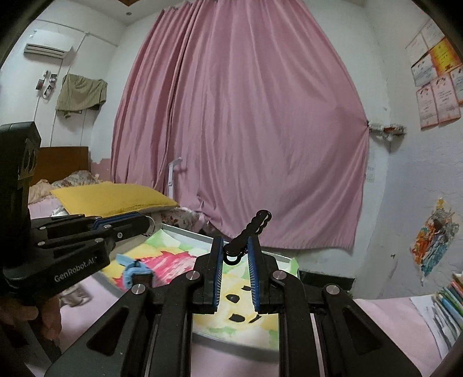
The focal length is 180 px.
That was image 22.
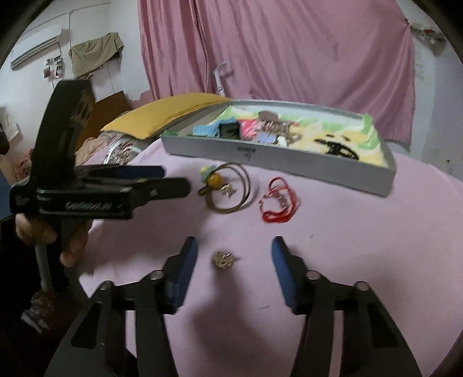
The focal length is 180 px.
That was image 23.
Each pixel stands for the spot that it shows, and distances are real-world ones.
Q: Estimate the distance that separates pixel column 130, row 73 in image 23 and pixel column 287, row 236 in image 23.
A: Roughly 276 centimetres
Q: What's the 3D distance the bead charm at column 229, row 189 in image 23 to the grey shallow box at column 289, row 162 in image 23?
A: Roughly 7 centimetres
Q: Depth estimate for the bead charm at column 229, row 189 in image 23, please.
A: Roughly 19 centimetres
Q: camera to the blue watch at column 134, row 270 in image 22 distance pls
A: Roughly 22 centimetres
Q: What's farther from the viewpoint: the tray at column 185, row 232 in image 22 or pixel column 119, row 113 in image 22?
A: Pixel column 119, row 113 in image 22
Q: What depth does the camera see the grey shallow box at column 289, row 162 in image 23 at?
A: Roughly 19 centimetres
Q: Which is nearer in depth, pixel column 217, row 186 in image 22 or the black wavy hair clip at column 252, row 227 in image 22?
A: The black wavy hair clip at column 252, row 227 in image 22
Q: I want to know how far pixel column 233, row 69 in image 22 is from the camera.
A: Roughly 122 centimetres
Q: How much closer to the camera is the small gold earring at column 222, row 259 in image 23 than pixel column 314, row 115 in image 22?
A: 94 centimetres
